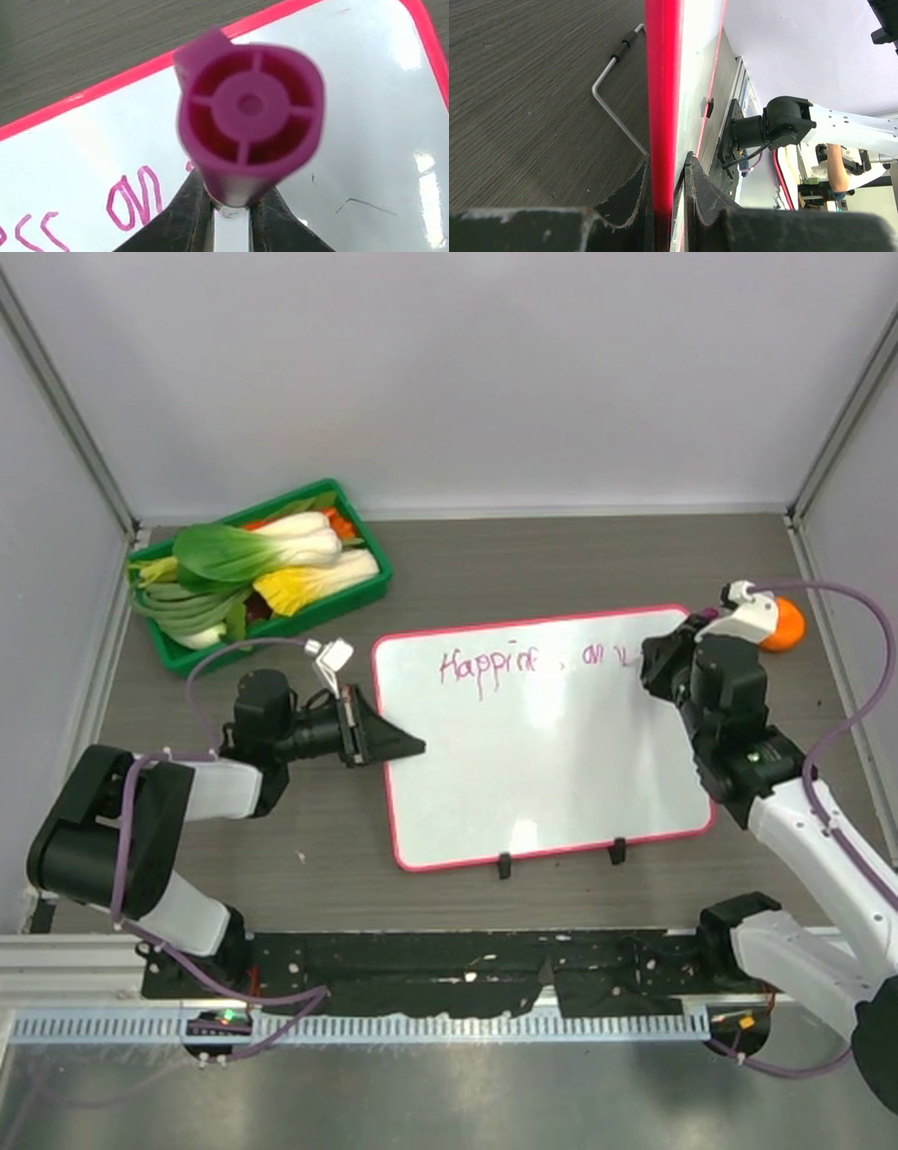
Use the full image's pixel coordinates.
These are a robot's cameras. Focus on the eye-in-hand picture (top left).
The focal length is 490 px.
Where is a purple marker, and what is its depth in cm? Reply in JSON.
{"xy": [251, 120], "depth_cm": 5.5}
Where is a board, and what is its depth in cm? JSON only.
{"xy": [377, 100], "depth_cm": 18.1}
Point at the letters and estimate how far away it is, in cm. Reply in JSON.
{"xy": [131, 201], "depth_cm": 21.0}
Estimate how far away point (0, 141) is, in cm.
21.7
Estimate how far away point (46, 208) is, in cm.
21.8
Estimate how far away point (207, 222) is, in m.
0.10
